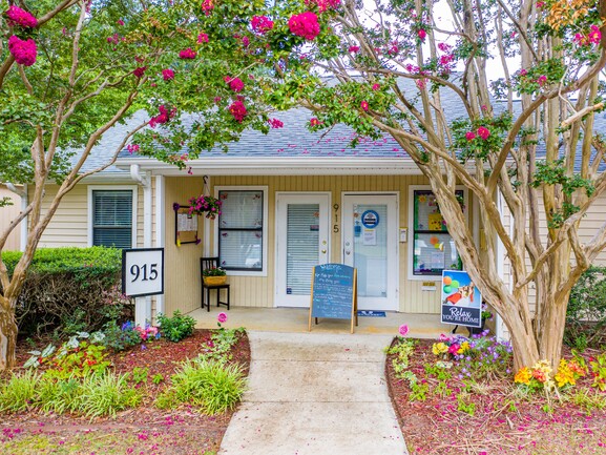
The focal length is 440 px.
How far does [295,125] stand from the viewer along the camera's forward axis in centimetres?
708

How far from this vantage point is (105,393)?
3587 millimetres

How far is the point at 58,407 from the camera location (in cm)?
359

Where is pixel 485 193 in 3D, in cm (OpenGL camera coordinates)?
(149, 27, -354)

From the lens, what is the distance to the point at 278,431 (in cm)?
321

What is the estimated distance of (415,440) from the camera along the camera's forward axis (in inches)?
121

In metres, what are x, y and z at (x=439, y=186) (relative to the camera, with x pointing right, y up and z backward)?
(1.23, 0.37, -3.93)

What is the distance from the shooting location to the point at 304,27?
3.02 m

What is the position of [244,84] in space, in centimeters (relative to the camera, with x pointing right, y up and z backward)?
(-51, 125, -387)

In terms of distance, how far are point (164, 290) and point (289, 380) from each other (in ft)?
7.57

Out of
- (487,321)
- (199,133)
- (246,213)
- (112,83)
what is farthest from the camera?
(246,213)

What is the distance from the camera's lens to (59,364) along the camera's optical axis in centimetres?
422

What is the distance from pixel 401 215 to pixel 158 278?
3566mm

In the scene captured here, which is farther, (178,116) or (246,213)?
(246,213)

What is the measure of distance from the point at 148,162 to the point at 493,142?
13.2ft

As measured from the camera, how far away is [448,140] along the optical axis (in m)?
4.56

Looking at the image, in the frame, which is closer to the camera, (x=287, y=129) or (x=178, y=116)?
(x=178, y=116)

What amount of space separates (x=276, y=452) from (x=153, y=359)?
2.07 metres

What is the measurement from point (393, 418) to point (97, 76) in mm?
4714

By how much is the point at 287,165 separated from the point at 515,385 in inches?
132

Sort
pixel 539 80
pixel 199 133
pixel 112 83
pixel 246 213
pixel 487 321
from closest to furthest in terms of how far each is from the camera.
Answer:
pixel 539 80
pixel 199 133
pixel 112 83
pixel 487 321
pixel 246 213

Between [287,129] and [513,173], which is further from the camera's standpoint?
[287,129]

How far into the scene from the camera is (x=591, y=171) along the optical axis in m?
3.80
